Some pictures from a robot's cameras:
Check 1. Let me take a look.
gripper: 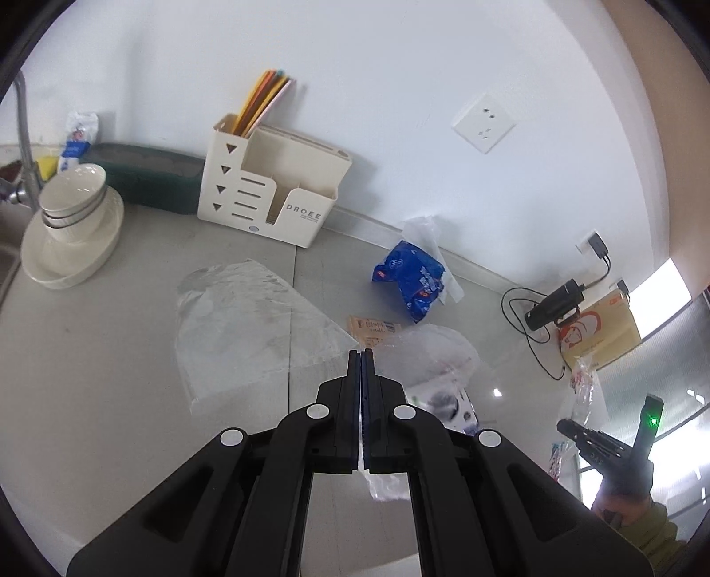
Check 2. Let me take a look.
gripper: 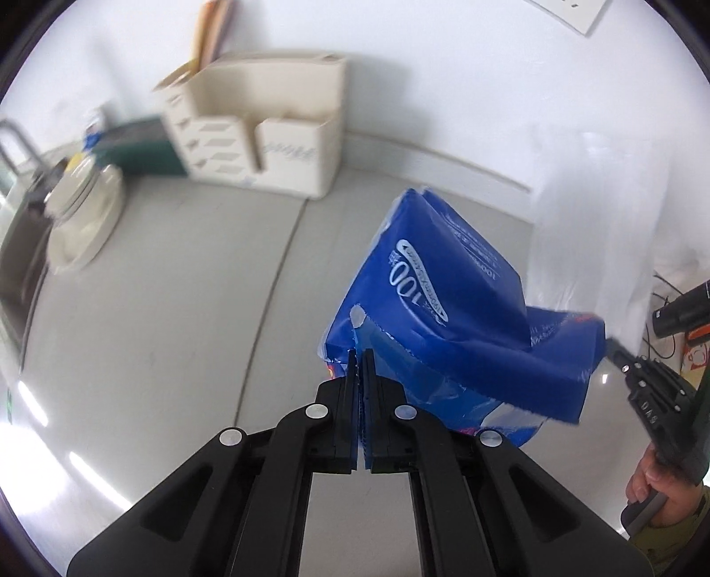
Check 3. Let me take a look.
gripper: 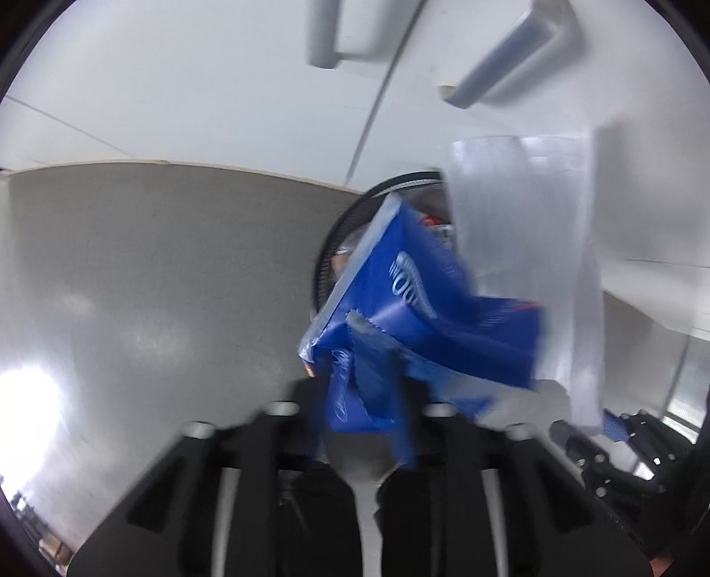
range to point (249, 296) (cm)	49.0
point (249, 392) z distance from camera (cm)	51.3
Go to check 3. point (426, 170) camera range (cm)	28.2
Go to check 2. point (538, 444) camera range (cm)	24.8
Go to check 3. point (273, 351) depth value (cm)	51.0
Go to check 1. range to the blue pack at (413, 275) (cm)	45.9
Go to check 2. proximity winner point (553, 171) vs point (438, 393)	point (438, 393)
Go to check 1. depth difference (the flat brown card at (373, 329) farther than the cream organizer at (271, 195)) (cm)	7.9
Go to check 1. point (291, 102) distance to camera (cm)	32.7
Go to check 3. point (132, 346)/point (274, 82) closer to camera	point (274, 82)
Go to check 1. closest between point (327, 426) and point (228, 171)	point (327, 426)
